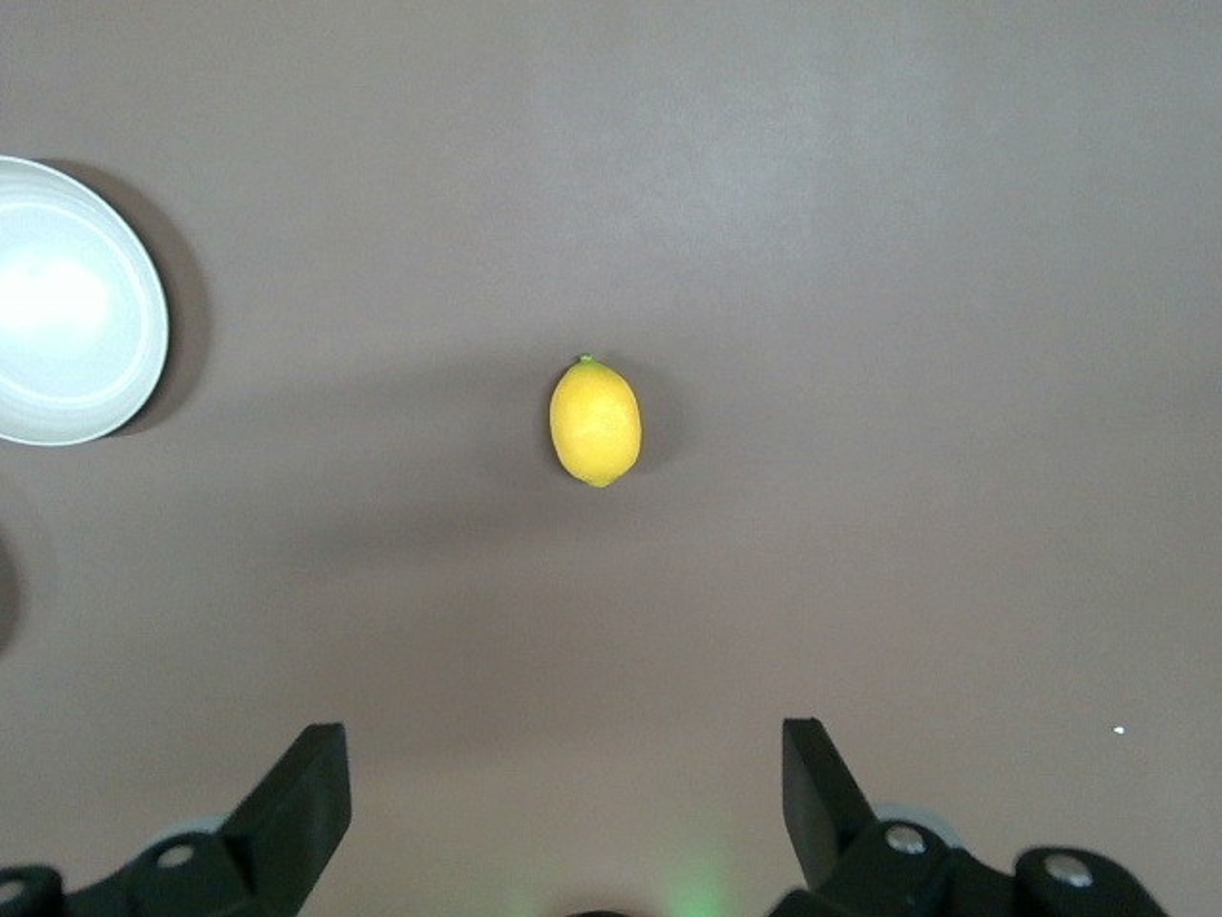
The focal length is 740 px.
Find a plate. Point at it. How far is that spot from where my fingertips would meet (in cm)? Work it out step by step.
Where the fingertips would meet: at (566, 730), depth ≈ 16.4 cm
Plate: at (83, 297), depth ≈ 52.9 cm
Forward = object depth − fingertip depth = 52.9 − 16.4 = 36.5 cm
Right of the fingertips ≈ -37.5 cm
Down from the fingertips ≈ -17.9 cm
Total distance = √(forward² + right² + down²) = √(36.5² + (-37.5)² + (-17.9)²) = 55.3 cm
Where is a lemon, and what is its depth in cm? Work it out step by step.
Pixel: (596, 415)
Edges: (556, 386), (633, 463)
Size in pixels = √((633 − 556)² + (463 − 386)²) = 109 px
Physical size ≈ 7.6 cm
Depth = focal length × physical size ÷ size in pixels = 740 × 7.6 ÷ 109 = 51.6 cm
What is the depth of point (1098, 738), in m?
0.638
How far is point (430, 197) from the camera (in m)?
0.518
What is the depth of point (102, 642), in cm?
61.4
